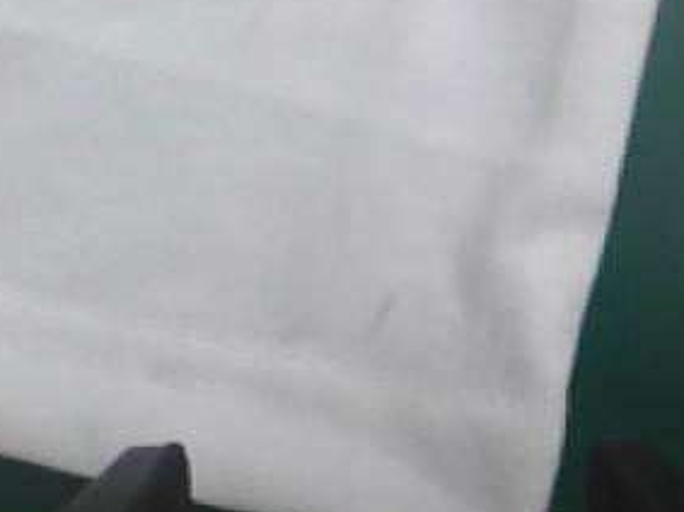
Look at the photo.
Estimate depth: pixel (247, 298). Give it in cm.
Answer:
Around 15.5 cm.
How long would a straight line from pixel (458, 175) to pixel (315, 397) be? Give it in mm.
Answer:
Around 34 mm.
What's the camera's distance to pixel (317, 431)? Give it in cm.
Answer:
Around 15.5 cm.
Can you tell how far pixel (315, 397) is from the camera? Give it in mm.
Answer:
Around 155 mm.
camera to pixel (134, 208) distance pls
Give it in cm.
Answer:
Around 15.7 cm.
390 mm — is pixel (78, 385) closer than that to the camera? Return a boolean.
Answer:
True
